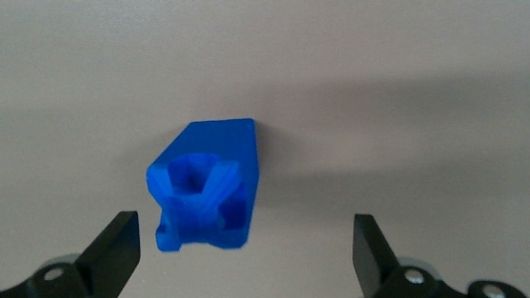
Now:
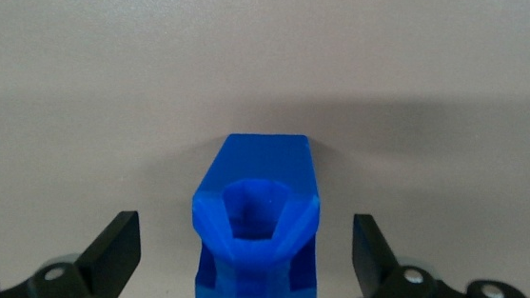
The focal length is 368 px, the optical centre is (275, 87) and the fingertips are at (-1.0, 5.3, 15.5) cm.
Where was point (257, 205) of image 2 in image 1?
[199, 173]
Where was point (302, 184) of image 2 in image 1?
[230, 154]
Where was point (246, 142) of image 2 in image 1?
[202, 127]
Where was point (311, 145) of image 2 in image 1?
[256, 125]
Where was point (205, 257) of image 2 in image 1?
[162, 215]
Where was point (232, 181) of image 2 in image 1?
[178, 156]
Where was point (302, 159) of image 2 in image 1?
[240, 136]
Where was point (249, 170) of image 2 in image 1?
[194, 148]
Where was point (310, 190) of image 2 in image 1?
[237, 158]
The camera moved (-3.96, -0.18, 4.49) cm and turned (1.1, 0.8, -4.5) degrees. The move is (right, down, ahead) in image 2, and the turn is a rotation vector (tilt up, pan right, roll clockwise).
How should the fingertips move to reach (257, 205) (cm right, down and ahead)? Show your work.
Same point in image 1: (199, 173)
Lens distortion: small
With the camera's turn undone = (199, 173) rotated by (-1.1, -0.8, 4.5) degrees = (186, 174)
Disparity in x = 186 - 257 = -71 px
Pixels from centre = 186 - 275 = -89 px
Depth = (focal length · move right - pixels from centre · move ahead) / disparity = (368 · (-3.96) - (-89) · 4.49) / (-71) = (-1457.28 - (-399.61)) / (-71) = -1057.67 / (-71) = 14.9 cm
Right of the camera = (x - centre x) · depth / focal length = (257 - 275) · 14.9 / 368 = -0.7 cm
Down from the camera = (y - centre y) · depth / focal length = (205 - 87) · 14.9 / 368 = 4.8 cm
Offset = (right, down, depth) - fingertips = (-0.7, 4.8, 14.9) - (-1.0, 5.3, 15.5) = (0.3, -0.5, -0.6) cm
Is that point where the fingertips would close? yes
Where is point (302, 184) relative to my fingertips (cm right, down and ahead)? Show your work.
Same point in image 1: (230, 154)
Lens distortion: small
With the camera's turn undone = (230, 154) rotated by (-1.1, -0.8, 4.5) degrees = (219, 157)
Disparity in x = 219 - 302 = -83 px
Pixels from centre = 219 - 275 = -56 px
Depth = (focal length · move right - pixels from centre · move ahead) / disparity = (368 · (-3.96) - (-56) · 4.49) / (-83) = (-1457.28 - (-251.44)) / (-83) = -1205.84 / (-83) = 14.5 cm
Right of the camera = (x - centre x) · depth / focal length = (302 - 275) · 14.5 / 368 = 1.1 cm
Down from the camera = (y - centre y) · depth / focal length = (184 - 87) · 14.5 / 368 = 3.8 cm
Offset = (right, down, depth) - fingertips = (1.1, 3.8, 14.5) - (-1.0, 5.3, 15.5) = (2.1, -1.5, -1.0) cm
Is that point where the fingertips would close? maybe
